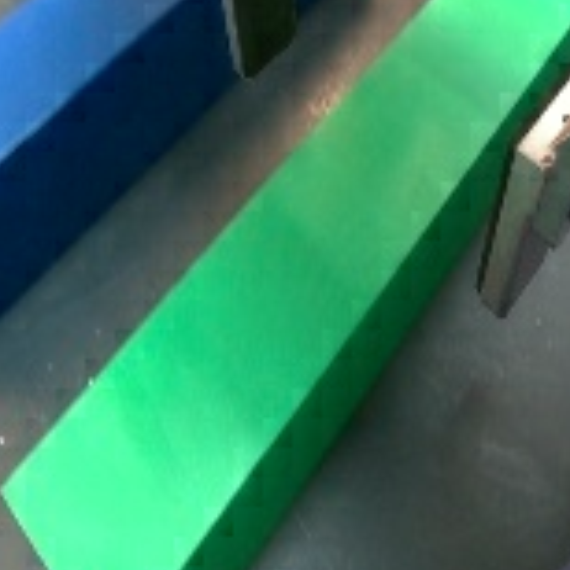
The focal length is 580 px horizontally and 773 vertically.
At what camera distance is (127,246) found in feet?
0.620

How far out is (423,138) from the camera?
0.486 ft

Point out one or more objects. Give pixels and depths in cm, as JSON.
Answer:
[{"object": "long blue bar", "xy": [64, 112], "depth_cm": 16.6}]

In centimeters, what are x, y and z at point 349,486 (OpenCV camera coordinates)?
(1.7, 4.0, 15.1)

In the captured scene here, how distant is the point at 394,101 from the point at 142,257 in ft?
0.284

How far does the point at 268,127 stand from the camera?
8.03 inches

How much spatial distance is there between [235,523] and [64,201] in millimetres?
98

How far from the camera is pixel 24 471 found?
0.405 feet

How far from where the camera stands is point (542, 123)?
106 millimetres

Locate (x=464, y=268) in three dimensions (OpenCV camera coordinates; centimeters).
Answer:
(5.5, -0.4, 17.3)

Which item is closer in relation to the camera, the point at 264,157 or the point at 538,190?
the point at 538,190

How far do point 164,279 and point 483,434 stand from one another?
0.100m

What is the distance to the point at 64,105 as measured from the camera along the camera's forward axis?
0.543 feet

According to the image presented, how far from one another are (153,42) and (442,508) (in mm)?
131

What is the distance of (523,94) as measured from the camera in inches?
6.02

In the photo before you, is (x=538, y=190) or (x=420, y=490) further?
(x=420, y=490)

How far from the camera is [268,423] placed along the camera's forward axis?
0.122m
